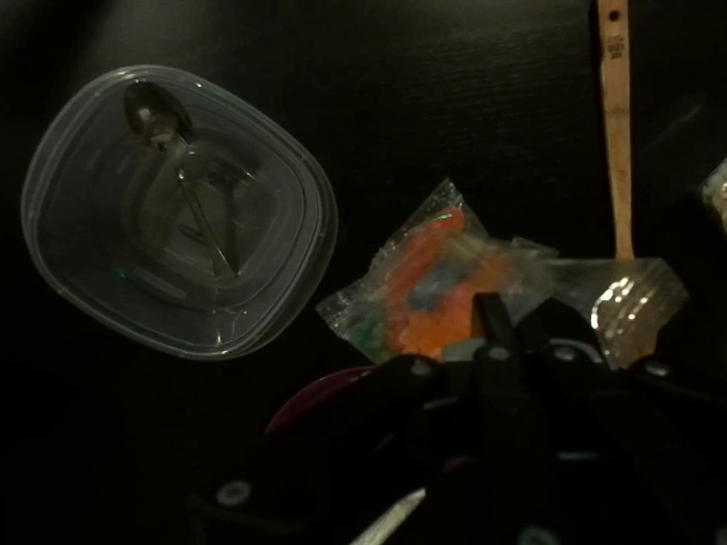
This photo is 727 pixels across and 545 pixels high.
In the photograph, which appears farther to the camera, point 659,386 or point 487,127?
point 487,127

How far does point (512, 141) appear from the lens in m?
0.424

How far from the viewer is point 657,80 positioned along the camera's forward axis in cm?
42.0

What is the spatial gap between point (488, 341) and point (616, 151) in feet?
1.152

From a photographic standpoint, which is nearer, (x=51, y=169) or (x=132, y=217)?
(x=51, y=169)

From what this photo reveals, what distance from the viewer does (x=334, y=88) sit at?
40.8 cm

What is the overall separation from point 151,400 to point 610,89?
433 mm

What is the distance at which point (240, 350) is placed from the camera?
0.353 m

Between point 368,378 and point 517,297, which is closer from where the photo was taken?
point 368,378

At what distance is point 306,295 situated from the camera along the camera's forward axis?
14.22 inches

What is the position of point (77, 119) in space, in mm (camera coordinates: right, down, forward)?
(-154, -82, 310)

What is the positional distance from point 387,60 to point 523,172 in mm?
135

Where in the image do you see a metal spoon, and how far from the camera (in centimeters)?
(195,202), 40.7 centimeters

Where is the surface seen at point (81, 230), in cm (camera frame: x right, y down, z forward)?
(-17.6, -2.6, 35.8)

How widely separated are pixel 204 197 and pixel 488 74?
22.8cm

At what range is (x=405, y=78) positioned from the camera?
16.12 inches

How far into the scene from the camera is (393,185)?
426mm

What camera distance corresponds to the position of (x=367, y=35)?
1.317 ft
